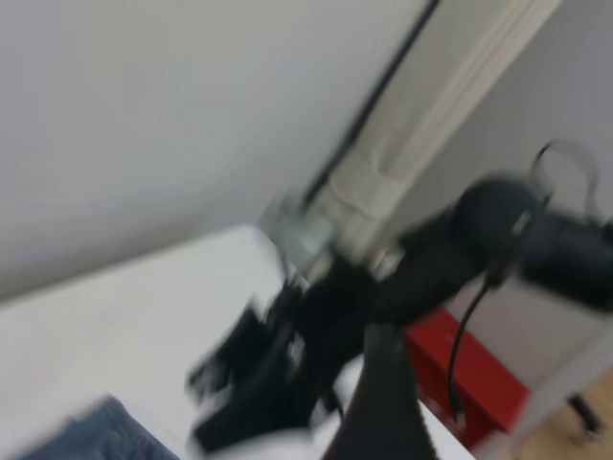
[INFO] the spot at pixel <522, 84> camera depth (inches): 51.4
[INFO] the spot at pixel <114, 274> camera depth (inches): 29.6
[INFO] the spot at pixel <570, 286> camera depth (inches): 16.0
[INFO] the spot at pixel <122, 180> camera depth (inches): 30.5
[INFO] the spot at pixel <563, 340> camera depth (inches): 55.2
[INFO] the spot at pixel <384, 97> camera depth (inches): 49.2
